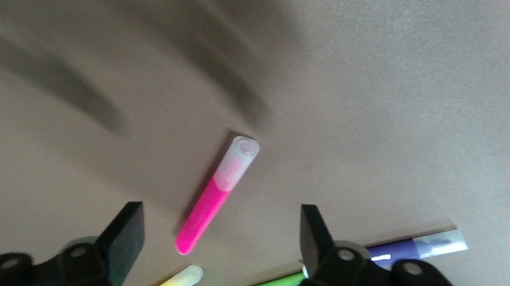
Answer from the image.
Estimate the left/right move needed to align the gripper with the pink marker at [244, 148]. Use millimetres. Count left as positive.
-12
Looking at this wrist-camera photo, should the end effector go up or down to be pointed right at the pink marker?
up
